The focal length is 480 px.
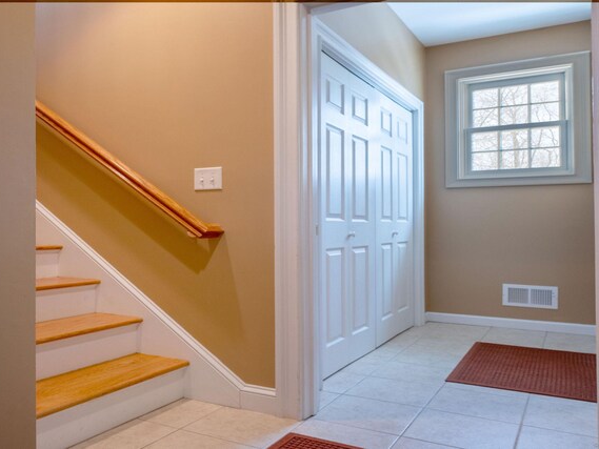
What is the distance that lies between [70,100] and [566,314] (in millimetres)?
3840

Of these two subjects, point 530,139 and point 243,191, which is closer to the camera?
point 243,191

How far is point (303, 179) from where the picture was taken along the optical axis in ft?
6.77

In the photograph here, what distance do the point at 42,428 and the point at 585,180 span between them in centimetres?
381

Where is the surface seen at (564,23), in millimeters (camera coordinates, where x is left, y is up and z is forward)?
(-2120, 1607, 3741)

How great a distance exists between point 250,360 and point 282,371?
0.19 metres

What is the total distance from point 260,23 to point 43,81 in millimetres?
1464

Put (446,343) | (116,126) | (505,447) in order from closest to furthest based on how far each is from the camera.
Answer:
(505,447), (116,126), (446,343)

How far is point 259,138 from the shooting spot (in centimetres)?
215

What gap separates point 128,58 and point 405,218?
238cm

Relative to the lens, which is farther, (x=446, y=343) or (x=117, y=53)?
(x=446, y=343)

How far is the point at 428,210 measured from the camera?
425cm

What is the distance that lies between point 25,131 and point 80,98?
1.75m

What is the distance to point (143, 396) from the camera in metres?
2.12

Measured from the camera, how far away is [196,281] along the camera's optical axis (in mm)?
2327

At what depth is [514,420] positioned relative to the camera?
2049 mm

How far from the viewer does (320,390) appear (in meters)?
2.41

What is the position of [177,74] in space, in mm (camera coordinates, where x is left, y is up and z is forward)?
(609, 751, 2391)

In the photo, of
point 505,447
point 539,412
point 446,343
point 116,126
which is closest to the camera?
point 505,447

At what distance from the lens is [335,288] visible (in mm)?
2741

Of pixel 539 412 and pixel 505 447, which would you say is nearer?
pixel 505 447

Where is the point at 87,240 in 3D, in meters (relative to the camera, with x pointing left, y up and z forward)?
(1.16, -0.09, 2.63)

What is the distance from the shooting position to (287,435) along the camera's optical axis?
189cm
